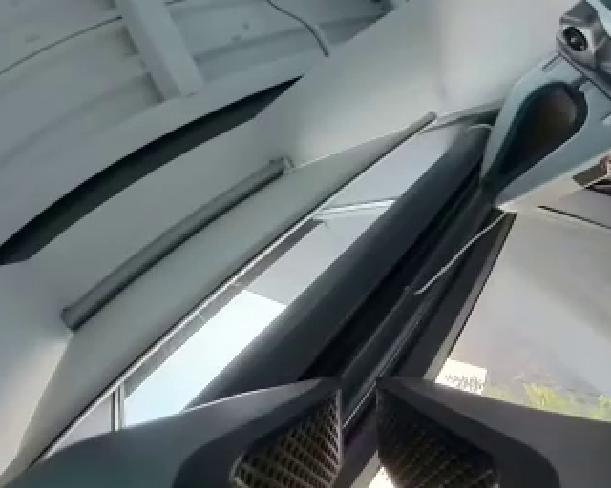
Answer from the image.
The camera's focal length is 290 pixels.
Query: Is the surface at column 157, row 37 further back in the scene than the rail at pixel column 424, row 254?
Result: yes
